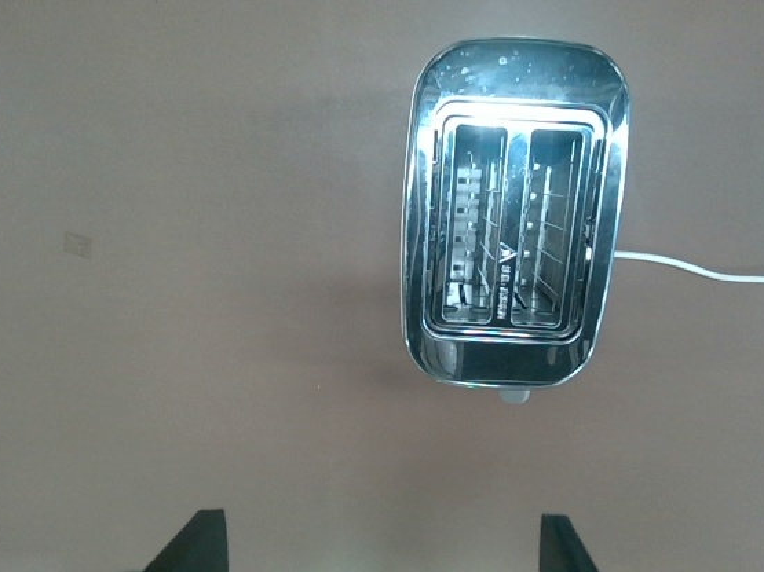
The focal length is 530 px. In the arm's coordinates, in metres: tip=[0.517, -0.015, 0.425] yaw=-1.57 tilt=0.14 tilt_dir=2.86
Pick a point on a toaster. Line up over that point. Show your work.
Toaster: at (514, 268)
Going straight down, the gripper lands at: (418, 330)
Error right in the image: about 0.071 m
Error up in the image: about 0.046 m
Image right, in the arm's axes = (cos(yaw), sin(yaw)) = (cos(-1.57), sin(-1.57)) = (0.001, -1.000)
Image up, in the arm's axes = (-sin(yaw), cos(yaw)) = (1.000, 0.001)
Move = error right * image right + error up * image up = 0.071 * (0.001, -1.000) + 0.046 * (1.000, 0.001) = (0.046, -0.071) m
Target = tip + move = (0.517, -0.015) + (0.046, -0.071) = (0.563, -0.086) m
Length of the move = sqrt(0.046^2 + (-0.071)^2) = 0.085 m
Lined up before the move (within 0.02 m)? 0.085 >= 0.02, so no
